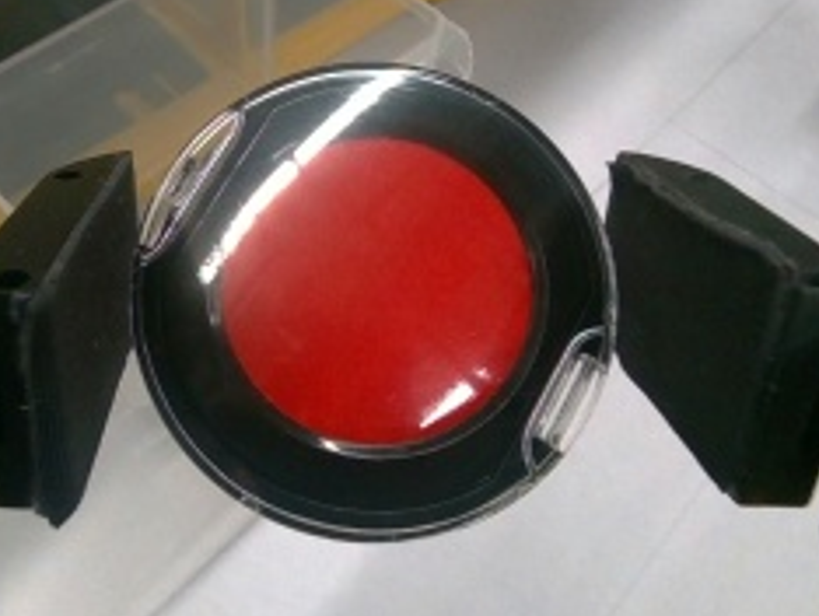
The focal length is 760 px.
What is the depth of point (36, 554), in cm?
22.1
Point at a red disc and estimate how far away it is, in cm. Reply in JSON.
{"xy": [376, 278], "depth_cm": 9.0}
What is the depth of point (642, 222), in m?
0.098
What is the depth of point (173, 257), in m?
0.089
